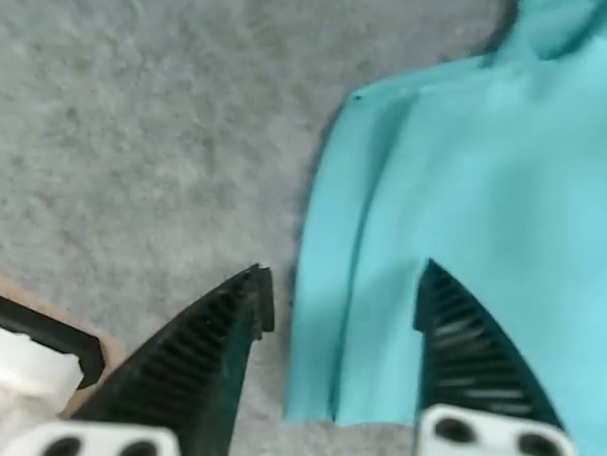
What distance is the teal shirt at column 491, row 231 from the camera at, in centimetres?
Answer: That's 12.9 cm.
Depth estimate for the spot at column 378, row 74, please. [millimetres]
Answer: It's about 111 mm away.
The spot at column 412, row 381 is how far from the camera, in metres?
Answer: The spot at column 412, row 381 sits about 0.152 m away.
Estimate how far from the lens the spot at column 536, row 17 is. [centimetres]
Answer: It's 10.4 cm away.
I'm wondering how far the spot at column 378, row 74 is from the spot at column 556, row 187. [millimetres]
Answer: They're about 55 mm apart.
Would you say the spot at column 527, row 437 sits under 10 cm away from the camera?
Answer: Yes.
